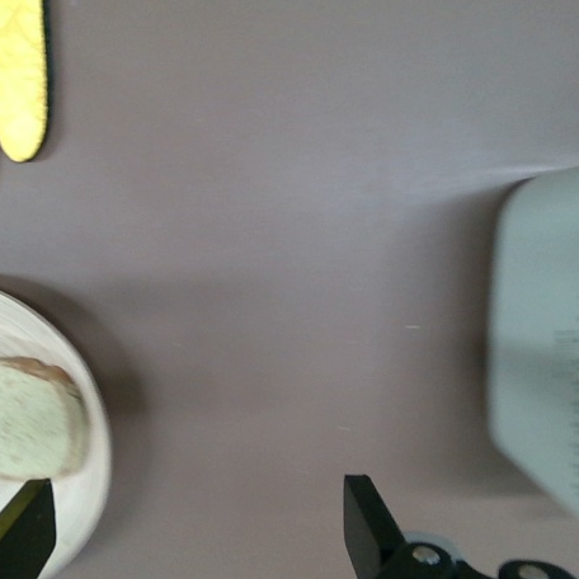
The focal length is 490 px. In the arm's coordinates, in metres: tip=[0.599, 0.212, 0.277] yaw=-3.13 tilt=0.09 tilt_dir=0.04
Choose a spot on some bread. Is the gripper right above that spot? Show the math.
Bread: pixel (9, 413)
Where the gripper would land: (243, 337)
Offset right in the image: about -0.200 m
Offset up in the image: about -0.060 m
Image right, in the arm's axes = (cos(yaw), sin(yaw)) = (cos(-3.13), sin(-3.13)) = (-1.000, -0.012)
Image up, in the arm's axes = (-sin(yaw), cos(yaw)) = (0.012, -1.000)
Move = offset right * image right + offset up * image up = -0.200 * (-1.000, -0.012) + (-0.060) * (0.012, -1.000) = (0.199, 0.062) m
Target = tip + move = (0.599, 0.212) + (0.199, 0.062) = (0.798, 0.274) m
Distance to move = sqrt(0.199^2 + 0.062^2) = 0.208 m
Lined up (within 0.02 m)? 0.208 >= 0.02, so no
